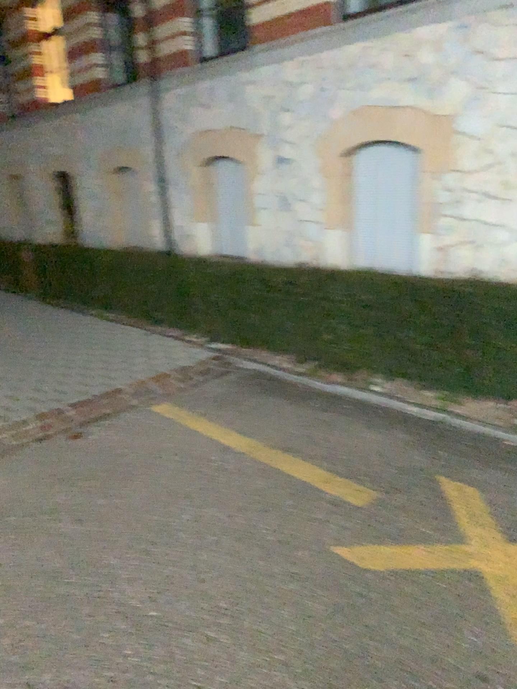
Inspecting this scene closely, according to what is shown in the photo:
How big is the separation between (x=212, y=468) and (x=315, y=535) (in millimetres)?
871

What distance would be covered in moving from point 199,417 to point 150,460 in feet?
1.93

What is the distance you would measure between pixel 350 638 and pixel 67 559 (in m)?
1.27

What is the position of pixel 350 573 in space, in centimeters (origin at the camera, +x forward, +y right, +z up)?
(221, 36, -92)

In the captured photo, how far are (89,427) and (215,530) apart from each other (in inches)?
62.9

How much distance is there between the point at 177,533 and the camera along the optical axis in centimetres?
257

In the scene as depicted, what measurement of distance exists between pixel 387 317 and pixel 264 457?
1225 mm

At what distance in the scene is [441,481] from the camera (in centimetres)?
281

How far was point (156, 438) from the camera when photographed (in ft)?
11.8

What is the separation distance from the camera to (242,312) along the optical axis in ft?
14.9

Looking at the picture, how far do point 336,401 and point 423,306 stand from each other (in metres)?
0.87

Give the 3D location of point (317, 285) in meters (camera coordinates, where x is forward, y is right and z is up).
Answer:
(3.94, 0.42, 0.36)

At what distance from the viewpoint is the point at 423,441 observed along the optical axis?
3.24 meters

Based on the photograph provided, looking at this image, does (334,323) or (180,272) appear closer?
(334,323)

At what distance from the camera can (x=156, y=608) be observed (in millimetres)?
2113

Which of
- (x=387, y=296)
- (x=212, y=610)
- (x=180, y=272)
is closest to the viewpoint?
(x=212, y=610)

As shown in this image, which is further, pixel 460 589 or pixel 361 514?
pixel 361 514

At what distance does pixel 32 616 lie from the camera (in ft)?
6.98

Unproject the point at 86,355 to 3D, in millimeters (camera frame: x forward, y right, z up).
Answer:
(4945, -1483, -159)

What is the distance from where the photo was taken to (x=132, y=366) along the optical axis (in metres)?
4.76

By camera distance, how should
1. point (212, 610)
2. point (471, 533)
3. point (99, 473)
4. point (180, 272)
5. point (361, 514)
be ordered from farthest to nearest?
point (180, 272)
point (99, 473)
point (361, 514)
point (471, 533)
point (212, 610)

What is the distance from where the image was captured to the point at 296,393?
13.4 ft

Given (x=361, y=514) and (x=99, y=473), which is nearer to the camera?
(x=361, y=514)
